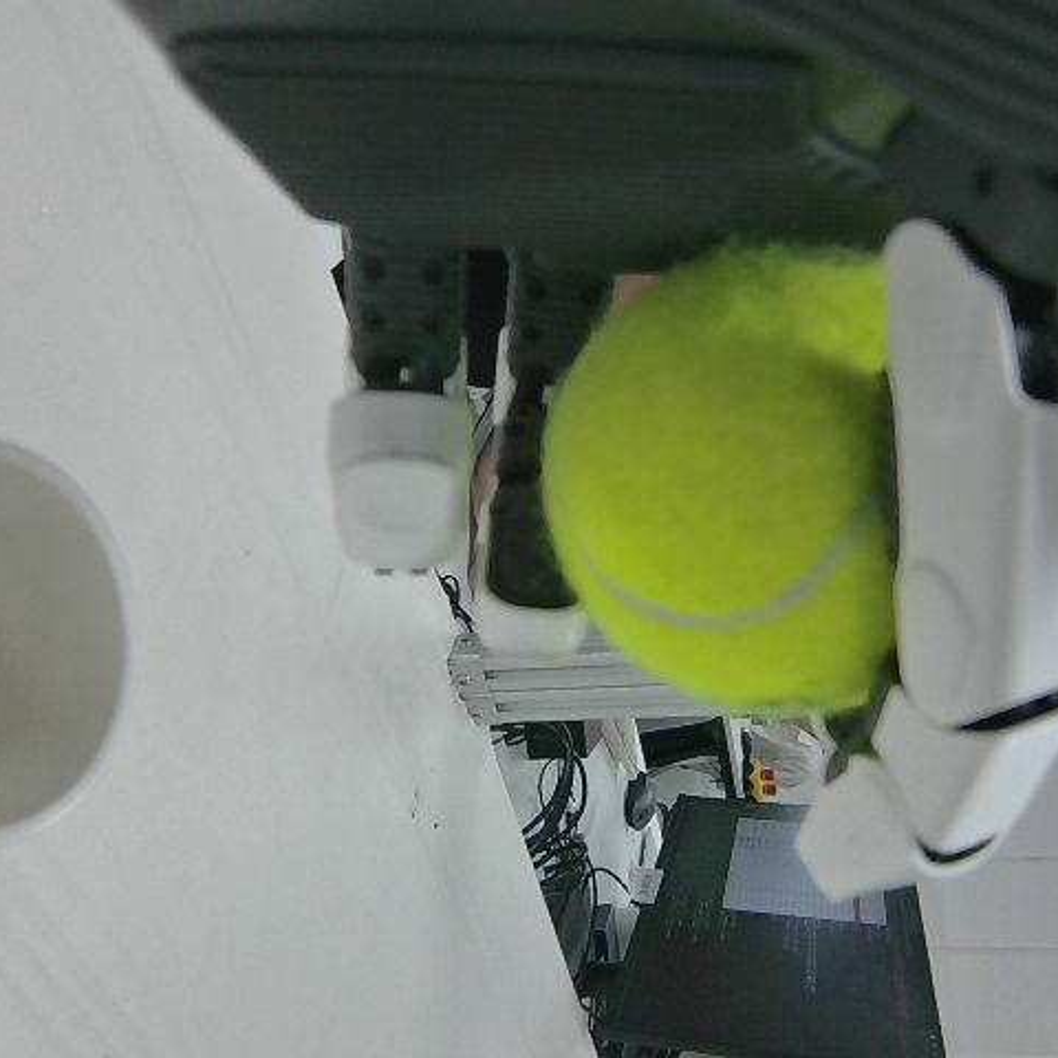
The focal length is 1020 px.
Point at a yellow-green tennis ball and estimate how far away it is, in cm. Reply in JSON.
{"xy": [713, 430], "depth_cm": 10.4}
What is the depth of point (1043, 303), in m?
0.076
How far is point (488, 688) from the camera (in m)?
0.735
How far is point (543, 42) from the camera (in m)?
0.075
